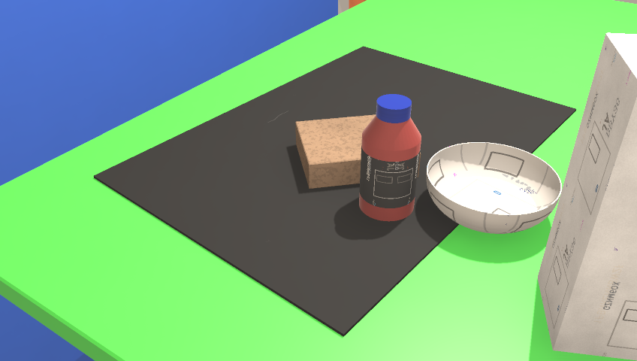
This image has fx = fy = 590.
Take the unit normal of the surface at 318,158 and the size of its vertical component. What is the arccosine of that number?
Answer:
About 0 deg
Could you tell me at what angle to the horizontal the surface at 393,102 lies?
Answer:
About 0 deg
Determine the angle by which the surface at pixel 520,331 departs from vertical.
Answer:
About 90 deg
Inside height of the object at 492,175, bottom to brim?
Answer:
About 32 millimeters
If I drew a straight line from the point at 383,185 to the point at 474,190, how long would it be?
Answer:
About 108 millimeters
